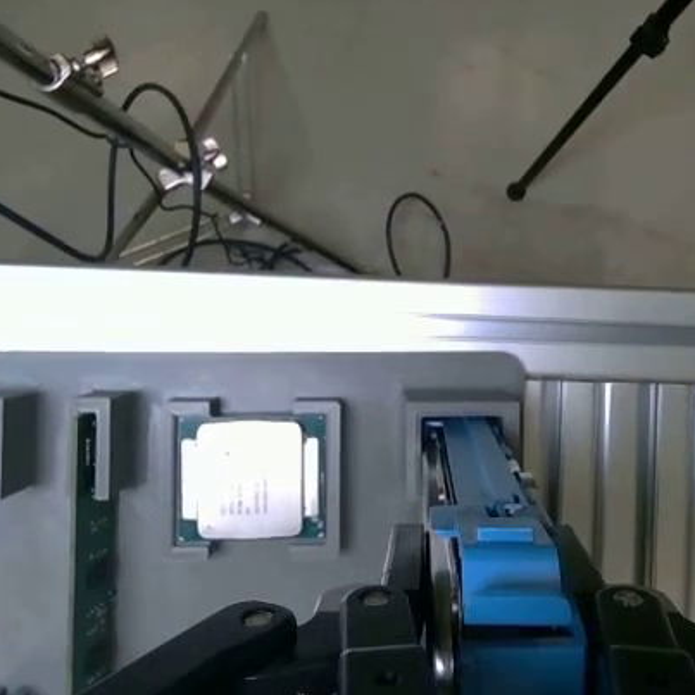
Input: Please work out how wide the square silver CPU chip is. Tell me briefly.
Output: Roughly 0.043 m.
